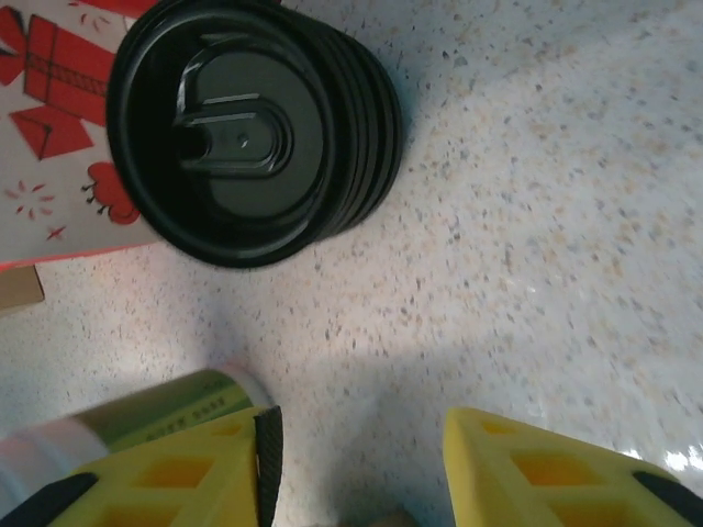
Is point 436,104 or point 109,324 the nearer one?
point 436,104

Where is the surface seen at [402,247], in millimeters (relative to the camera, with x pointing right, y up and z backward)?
(22, 9, -195)

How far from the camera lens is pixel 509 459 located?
2.61 inches

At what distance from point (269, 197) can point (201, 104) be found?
0.04 meters

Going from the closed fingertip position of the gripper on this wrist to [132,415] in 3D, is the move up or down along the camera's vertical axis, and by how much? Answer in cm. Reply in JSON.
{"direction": "down", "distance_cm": 3.5}

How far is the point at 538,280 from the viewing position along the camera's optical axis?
0.17 m

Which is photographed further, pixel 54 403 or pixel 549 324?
pixel 54 403

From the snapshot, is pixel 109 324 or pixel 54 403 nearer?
pixel 109 324

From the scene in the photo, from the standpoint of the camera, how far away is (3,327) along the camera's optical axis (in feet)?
1.46

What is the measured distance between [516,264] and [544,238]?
1.4cm

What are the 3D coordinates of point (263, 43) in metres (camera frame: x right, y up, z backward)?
(-0.030, 0.076, -0.144)

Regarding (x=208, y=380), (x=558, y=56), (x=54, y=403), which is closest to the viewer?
(x=558, y=56)

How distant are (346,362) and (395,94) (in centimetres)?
13.1

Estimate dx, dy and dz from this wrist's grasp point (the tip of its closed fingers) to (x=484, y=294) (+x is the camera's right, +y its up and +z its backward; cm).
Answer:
(5.4, 2.3, -8.7)

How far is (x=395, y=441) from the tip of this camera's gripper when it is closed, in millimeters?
137

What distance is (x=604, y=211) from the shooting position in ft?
0.50

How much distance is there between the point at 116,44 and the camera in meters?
0.26

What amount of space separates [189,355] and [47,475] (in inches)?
5.24

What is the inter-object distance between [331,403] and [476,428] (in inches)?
6.59

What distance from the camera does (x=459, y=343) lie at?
0.19m

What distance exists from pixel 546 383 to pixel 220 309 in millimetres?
187

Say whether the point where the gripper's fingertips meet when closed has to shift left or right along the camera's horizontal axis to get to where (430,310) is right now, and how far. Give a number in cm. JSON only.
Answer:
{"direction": "right", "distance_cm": 3.3}

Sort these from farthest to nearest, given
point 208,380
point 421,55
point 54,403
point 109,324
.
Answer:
point 54,403
point 109,324
point 208,380
point 421,55

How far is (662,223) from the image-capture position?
0.473 ft

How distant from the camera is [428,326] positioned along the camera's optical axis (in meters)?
0.20

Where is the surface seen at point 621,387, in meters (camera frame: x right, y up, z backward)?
(0.101, -0.045, -0.160)

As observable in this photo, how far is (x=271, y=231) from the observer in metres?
0.16
